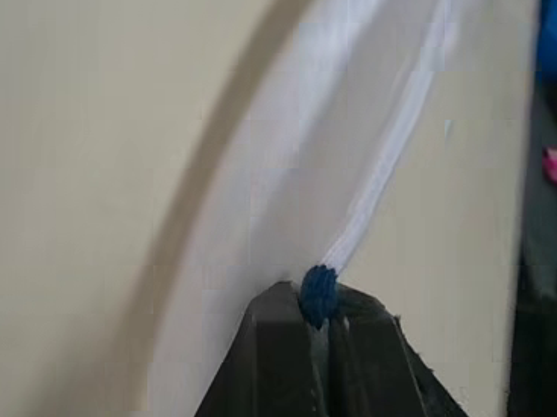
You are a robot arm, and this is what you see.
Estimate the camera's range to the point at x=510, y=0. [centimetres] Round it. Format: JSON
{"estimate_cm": 29}
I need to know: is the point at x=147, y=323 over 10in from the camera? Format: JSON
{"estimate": false}
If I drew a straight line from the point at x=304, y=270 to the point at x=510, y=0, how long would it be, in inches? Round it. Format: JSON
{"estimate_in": 9}
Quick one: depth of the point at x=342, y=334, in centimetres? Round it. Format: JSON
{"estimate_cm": 8}
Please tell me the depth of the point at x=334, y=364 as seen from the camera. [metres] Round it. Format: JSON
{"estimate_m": 0.07}
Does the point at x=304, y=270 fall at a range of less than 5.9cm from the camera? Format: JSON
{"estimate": false}
